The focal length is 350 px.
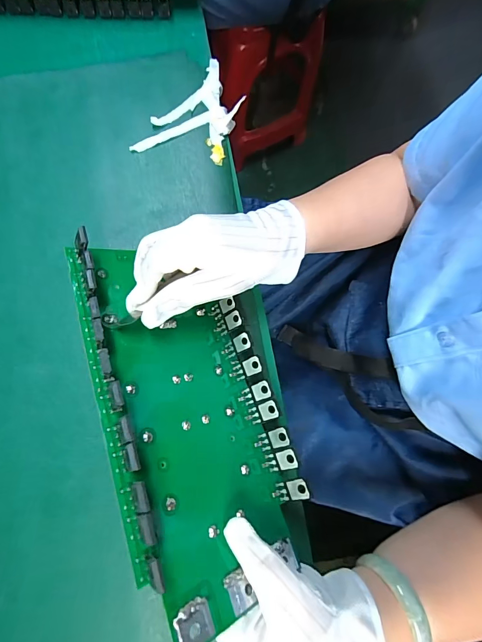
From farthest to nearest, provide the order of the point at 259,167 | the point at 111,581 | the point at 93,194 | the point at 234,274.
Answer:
the point at 259,167, the point at 93,194, the point at 111,581, the point at 234,274

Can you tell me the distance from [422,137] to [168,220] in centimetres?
25.8

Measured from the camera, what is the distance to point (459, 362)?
1.009ft

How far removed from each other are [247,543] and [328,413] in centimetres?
20.1

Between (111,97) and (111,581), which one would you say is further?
(111,97)

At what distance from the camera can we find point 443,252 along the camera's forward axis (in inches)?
12.52

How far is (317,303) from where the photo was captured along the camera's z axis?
47.3 cm

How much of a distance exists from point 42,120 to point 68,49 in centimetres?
12.1

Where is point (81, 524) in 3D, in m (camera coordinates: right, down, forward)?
(-0.146, 0.178, 0.306)

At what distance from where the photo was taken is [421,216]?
34.2 centimetres

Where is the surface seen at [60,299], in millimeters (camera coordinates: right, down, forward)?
(-192, -25, 342)

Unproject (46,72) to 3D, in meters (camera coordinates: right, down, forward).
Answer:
(-0.256, -0.325, 0.405)

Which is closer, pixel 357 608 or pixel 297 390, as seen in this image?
pixel 357 608

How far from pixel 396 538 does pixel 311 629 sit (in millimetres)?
138

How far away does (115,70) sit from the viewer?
41.6 cm

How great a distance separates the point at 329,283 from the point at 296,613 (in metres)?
0.334

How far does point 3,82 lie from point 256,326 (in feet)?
1.461

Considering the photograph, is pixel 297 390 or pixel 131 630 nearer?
pixel 131 630

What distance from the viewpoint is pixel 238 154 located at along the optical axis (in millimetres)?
1119

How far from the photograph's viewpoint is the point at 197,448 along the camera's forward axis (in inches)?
10.85

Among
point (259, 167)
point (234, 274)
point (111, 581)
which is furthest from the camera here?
point (259, 167)

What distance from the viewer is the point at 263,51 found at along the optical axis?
84.3 cm

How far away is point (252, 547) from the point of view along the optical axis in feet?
0.830
